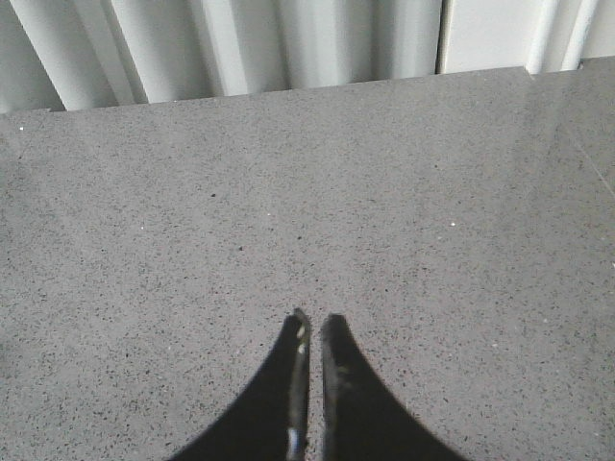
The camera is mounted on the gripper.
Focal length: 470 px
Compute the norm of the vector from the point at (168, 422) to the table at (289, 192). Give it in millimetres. about 261 millimetres
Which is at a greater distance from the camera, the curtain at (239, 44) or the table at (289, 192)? the curtain
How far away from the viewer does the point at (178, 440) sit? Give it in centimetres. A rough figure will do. about 35 centimetres
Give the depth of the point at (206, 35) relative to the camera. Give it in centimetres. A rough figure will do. about 64 centimetres
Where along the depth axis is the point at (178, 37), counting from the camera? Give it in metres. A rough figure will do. about 0.65 metres
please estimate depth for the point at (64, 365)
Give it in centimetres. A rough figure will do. about 40 centimetres
